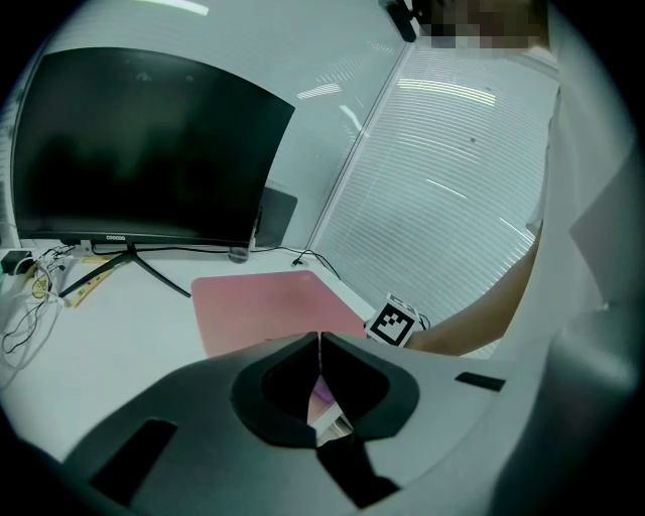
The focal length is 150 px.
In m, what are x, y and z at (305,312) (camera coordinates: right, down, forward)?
(-0.043, 0.155, 0.418)

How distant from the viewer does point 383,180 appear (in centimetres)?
62.3

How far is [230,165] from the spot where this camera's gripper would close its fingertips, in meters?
0.346

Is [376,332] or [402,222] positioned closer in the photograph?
[376,332]

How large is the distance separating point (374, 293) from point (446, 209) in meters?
0.462

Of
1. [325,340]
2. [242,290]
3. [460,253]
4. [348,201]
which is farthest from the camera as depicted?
[348,201]

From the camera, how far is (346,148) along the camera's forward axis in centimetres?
65.4

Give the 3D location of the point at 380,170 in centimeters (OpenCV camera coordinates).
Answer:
(27.9, -41.1, 62.7)

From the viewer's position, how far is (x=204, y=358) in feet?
0.645

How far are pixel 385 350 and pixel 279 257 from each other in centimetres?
60.8

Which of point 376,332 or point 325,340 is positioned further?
point 376,332

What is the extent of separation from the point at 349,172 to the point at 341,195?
0.409ft

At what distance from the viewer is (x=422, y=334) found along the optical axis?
0.211 m

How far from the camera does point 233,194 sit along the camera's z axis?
0.293 m

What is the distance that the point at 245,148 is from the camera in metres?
0.257

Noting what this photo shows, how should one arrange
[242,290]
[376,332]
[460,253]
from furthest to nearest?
[460,253], [242,290], [376,332]

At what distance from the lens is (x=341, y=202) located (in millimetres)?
774

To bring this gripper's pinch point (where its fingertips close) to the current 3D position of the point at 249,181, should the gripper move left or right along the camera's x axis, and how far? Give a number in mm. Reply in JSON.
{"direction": "left", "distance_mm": 168}

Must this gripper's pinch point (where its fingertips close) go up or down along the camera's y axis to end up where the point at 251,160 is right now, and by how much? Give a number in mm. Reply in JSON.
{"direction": "up", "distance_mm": 265}

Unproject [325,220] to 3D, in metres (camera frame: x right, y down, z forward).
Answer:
(0.023, -0.212, 0.820)

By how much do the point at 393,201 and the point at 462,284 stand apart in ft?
1.415

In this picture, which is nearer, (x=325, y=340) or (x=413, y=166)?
(x=325, y=340)

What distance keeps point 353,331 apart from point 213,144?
22.57 inches

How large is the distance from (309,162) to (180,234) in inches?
21.62

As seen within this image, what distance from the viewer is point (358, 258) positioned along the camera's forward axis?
71.6cm

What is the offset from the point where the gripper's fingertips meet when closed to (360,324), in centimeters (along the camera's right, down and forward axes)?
(12.3, 16.5, 36.4)

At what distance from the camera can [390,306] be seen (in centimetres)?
21.8
